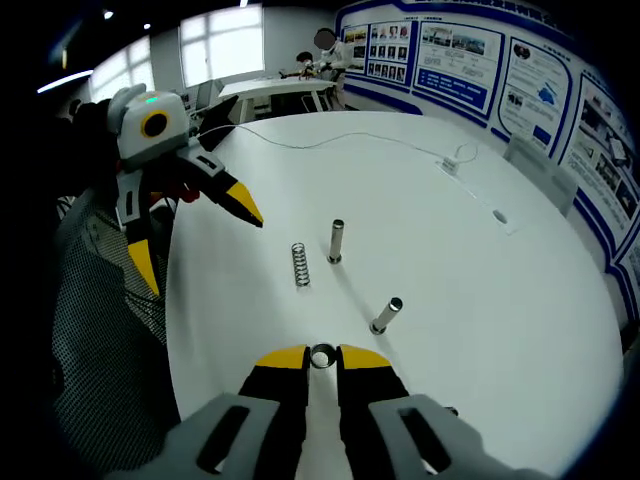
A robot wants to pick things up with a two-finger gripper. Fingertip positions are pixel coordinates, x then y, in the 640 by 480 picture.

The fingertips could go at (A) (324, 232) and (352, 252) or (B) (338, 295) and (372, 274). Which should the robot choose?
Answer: A

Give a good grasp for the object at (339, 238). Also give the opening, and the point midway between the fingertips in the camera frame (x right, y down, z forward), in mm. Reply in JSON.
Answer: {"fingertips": [[321, 252], [350, 235]], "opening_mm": 42, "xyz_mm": [14, -2, 230]}

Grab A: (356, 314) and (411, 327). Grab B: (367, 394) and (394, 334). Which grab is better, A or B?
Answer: A

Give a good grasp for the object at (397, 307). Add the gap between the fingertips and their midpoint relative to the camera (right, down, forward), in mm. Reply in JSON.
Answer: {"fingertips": [[372, 306], [400, 328]], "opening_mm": 34, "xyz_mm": [57, 64, 178]}

